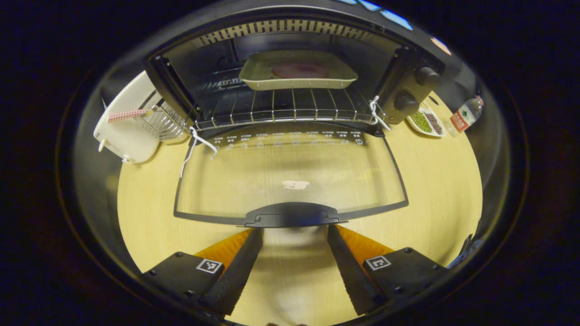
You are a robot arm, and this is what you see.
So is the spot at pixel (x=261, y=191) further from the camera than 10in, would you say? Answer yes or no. No
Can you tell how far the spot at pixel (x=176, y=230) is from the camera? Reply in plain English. 6.0in.
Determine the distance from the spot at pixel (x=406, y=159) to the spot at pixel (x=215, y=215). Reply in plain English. Around 12.6in.
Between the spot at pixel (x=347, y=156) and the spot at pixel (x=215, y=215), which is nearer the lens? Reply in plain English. That would be the spot at pixel (x=215, y=215).
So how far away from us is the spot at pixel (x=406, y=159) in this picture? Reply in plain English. 7.7in, roughly.
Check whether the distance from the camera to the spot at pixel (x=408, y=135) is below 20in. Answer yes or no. Yes
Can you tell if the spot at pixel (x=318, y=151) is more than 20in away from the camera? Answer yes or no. No
